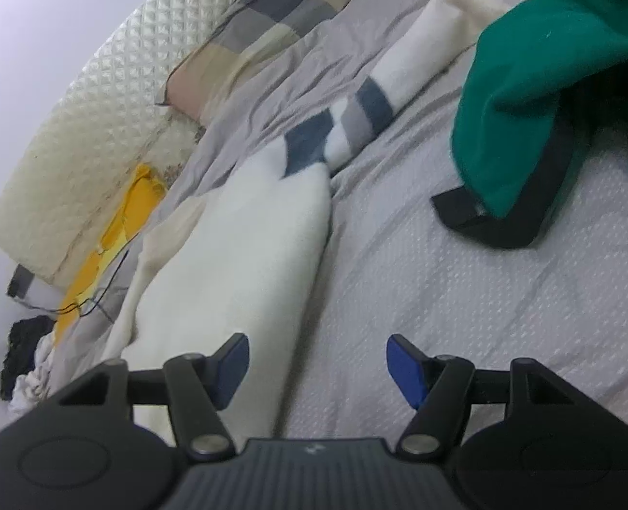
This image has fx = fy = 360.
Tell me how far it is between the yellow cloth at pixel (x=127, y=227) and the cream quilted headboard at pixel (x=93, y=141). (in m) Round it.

About 0.39 metres apart.

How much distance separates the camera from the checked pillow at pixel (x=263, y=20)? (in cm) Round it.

Its depth is about 92 centimetres.

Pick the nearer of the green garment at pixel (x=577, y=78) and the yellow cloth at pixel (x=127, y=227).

It looks like the green garment is nearer.

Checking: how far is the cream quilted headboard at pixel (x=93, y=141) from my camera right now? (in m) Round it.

0.98 metres from the camera.

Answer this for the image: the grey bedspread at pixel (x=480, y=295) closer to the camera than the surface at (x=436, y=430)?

nope

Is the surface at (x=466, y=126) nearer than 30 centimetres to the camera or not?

yep

